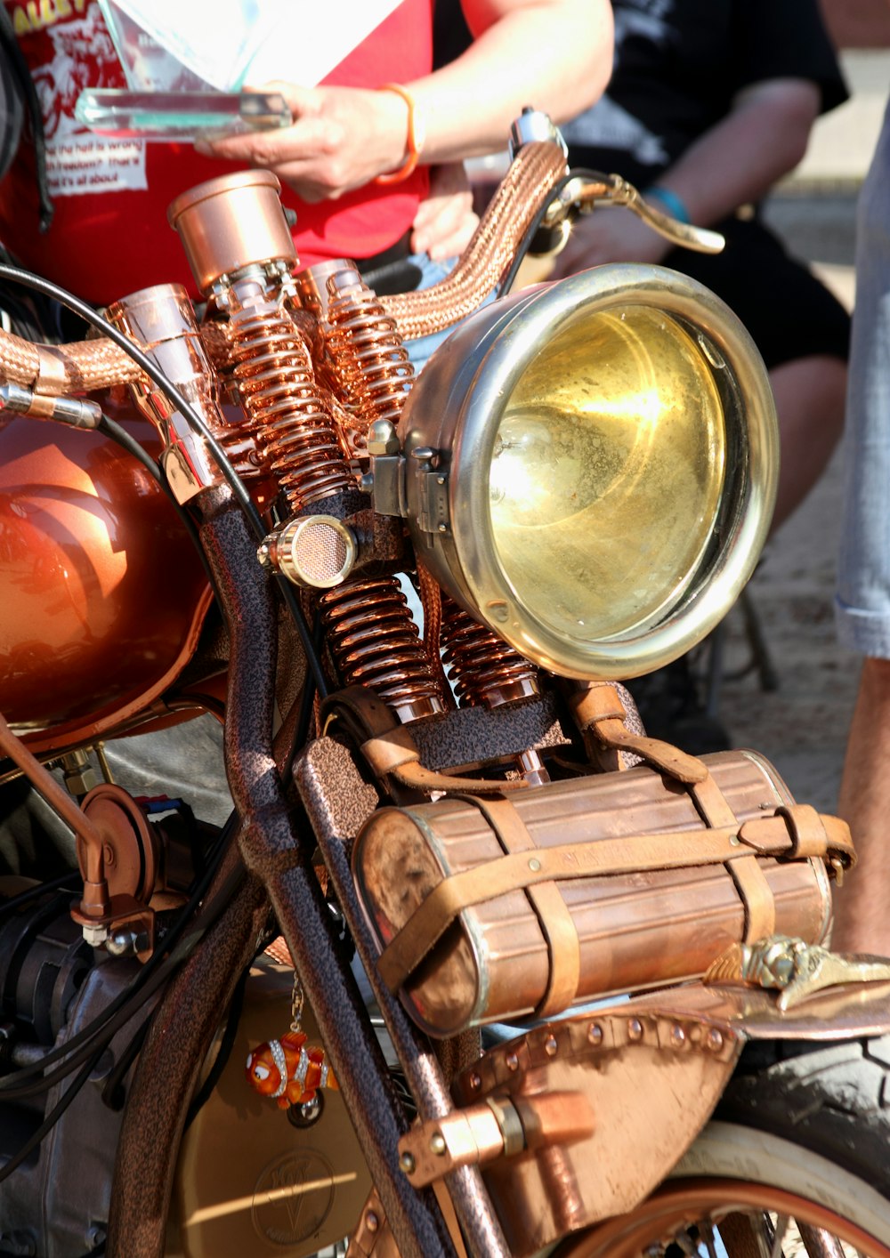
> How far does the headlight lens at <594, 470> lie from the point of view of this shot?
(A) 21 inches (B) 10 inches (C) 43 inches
(C)
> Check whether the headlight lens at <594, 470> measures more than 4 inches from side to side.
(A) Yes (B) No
(A)
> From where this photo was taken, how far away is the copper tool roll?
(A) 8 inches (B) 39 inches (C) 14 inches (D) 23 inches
(B)
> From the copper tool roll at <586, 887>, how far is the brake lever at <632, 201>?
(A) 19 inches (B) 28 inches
(A)
